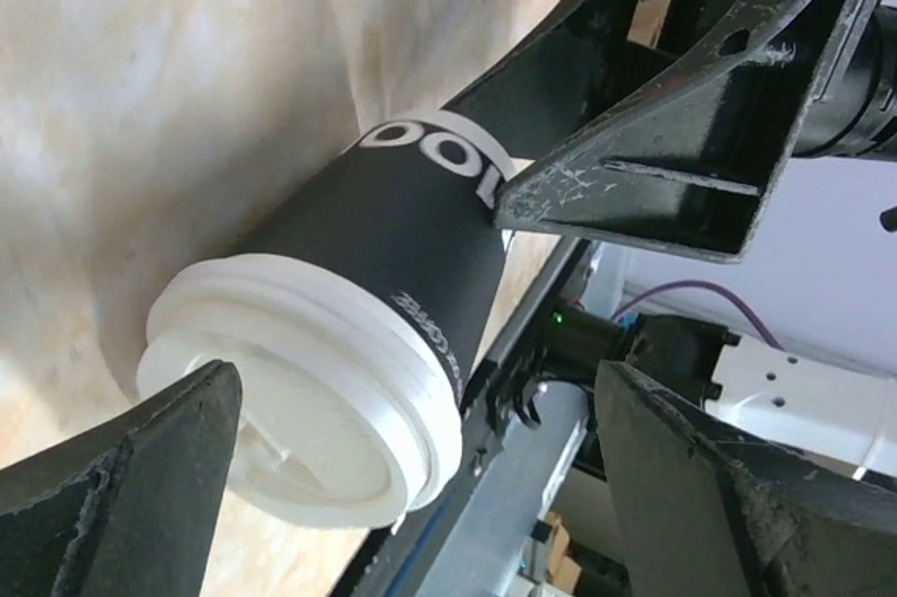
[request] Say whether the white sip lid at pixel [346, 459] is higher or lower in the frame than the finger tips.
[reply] Lower.
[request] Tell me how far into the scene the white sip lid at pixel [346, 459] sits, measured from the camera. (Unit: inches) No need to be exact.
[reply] 6 inches.
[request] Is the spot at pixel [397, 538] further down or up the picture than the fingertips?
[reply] Down.
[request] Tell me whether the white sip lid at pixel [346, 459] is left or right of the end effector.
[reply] Left.
